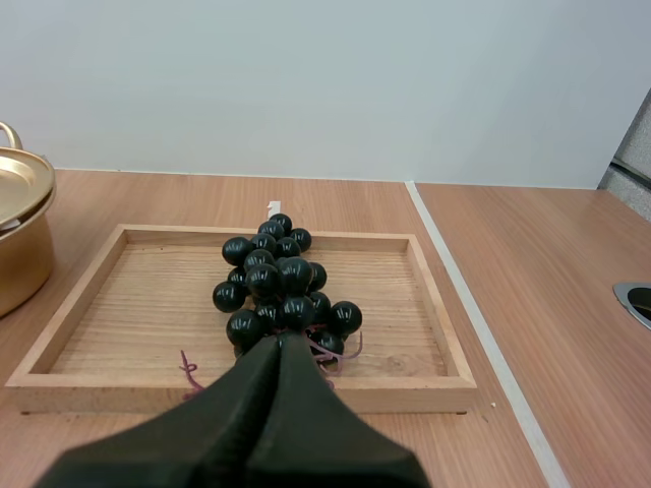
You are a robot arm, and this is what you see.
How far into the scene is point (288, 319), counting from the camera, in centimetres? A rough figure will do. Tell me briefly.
Depth: 22 cm.
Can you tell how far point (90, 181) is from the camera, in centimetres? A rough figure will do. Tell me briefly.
Looks like 44 cm.
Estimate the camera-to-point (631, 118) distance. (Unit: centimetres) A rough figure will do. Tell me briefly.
47 cm.
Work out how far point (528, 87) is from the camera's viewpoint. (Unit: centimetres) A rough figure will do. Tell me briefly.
Estimated at 44 cm.
